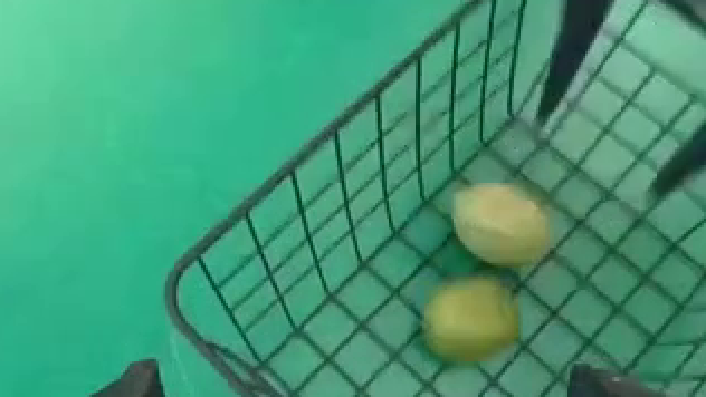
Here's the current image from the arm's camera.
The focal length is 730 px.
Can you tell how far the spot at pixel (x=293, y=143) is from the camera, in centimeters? around 47.1 cm
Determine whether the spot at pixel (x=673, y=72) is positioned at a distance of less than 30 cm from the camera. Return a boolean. false
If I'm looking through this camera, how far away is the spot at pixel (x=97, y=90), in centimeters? around 47.9 cm
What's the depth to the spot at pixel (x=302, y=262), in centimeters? around 43.9 cm
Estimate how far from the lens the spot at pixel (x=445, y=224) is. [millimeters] around 455 mm
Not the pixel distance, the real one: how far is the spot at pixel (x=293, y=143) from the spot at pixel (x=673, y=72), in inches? around 10.4 in
